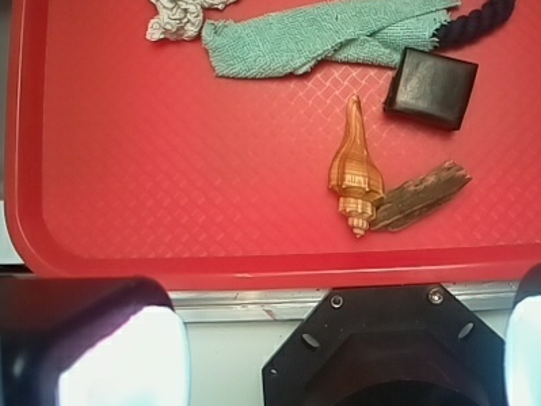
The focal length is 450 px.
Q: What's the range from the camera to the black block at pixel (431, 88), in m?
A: Somewhere near 0.267 metres.
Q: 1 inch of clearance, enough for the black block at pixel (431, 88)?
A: No.
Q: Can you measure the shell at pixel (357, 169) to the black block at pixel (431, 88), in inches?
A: approx 2.6 inches
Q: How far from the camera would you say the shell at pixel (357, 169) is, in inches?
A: Its depth is about 10.5 inches.
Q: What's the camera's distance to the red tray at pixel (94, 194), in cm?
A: Its depth is about 29.0 centimetres.
